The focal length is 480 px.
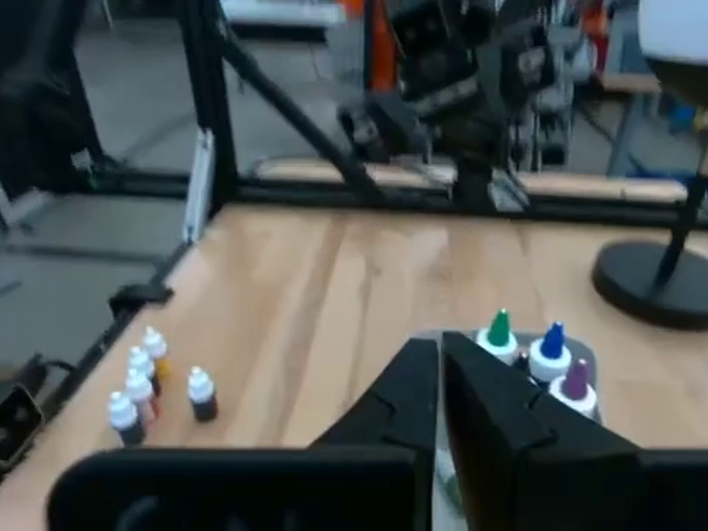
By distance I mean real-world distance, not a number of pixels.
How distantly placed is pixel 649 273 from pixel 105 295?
1.93m

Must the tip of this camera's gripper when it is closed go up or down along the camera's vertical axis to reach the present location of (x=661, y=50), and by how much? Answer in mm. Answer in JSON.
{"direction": "up", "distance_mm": 205}

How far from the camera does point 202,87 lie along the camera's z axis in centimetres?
63.1

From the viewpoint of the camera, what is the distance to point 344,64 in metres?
2.60

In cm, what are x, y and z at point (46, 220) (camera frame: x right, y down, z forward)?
(-153.3, -22.5, 252.1)

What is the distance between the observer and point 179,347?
463 mm

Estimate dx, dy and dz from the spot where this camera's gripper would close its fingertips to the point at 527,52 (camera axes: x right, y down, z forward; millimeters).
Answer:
(122, -193, 273)

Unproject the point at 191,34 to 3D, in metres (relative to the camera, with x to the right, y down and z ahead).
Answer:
(-0.196, -0.280, 0.598)

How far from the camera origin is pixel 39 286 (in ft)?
6.62

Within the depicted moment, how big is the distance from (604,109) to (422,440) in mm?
3674

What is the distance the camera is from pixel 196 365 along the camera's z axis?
443mm

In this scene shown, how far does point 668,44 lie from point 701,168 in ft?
0.45

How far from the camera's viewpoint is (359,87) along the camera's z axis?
262.3cm

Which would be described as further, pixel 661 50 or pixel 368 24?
pixel 368 24

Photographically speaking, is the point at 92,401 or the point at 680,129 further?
the point at 680,129

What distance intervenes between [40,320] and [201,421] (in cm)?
176.8

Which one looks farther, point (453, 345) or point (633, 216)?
point (633, 216)

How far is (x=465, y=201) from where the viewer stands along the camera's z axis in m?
0.68

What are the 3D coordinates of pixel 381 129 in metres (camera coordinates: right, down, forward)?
(0.025, -0.118, 0.415)

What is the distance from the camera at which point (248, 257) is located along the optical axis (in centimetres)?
59.8

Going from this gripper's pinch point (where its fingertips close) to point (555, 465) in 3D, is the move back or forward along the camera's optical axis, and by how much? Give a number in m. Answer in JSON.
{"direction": "back", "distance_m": 0.059}

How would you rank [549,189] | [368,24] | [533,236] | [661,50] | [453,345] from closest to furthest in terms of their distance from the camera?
[453,345] < [661,50] < [533,236] < [549,189] < [368,24]

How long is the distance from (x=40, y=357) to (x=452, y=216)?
1.666ft

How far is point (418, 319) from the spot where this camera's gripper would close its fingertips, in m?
0.39

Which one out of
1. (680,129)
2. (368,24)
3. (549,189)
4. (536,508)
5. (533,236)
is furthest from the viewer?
(680,129)

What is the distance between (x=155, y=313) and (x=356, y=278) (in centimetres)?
21.5

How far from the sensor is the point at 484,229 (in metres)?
0.65
